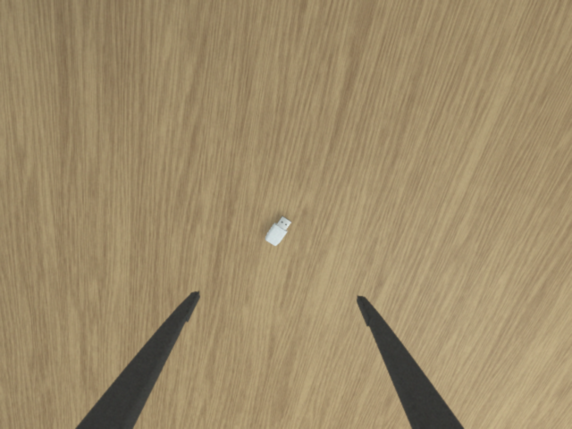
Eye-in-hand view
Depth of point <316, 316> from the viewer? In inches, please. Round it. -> approximately 14 inches
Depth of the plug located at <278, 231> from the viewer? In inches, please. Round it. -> approximately 12 inches
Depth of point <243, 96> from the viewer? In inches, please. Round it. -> approximately 11 inches
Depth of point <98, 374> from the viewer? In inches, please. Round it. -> approximately 15 inches
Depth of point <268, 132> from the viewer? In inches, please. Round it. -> approximately 11 inches
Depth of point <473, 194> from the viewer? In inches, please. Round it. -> approximately 12 inches
